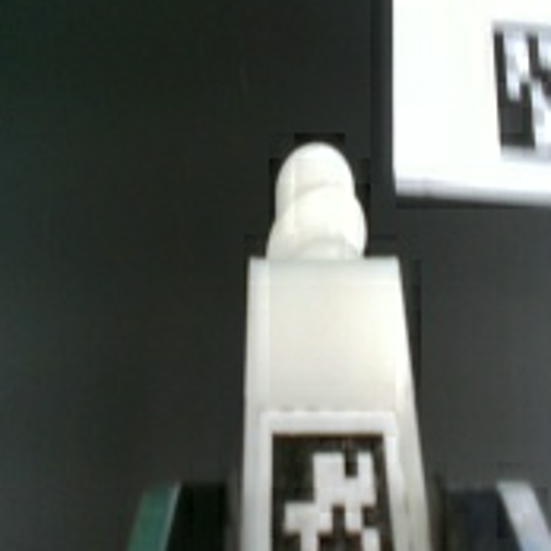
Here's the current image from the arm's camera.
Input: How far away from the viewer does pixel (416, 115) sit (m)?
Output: Approximately 0.254 m.
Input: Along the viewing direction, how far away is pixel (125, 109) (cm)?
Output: About 26.2 cm.
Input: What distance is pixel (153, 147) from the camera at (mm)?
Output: Somewhere near 256 mm.
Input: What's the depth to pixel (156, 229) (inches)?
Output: Estimated at 9.7 in.
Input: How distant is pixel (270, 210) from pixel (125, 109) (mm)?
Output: I get 83 mm.
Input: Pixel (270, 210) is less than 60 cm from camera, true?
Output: yes
